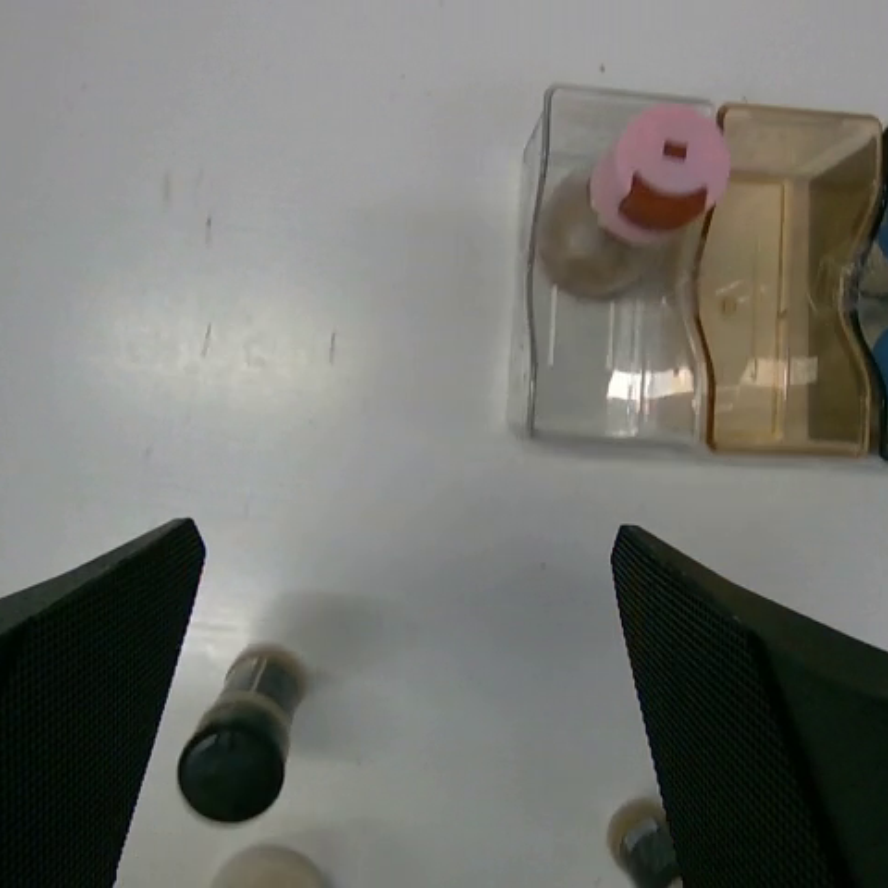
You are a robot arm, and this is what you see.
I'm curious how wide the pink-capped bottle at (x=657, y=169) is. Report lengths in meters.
Close to 0.04 m.
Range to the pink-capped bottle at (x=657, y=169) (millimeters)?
The depth is 278 mm.
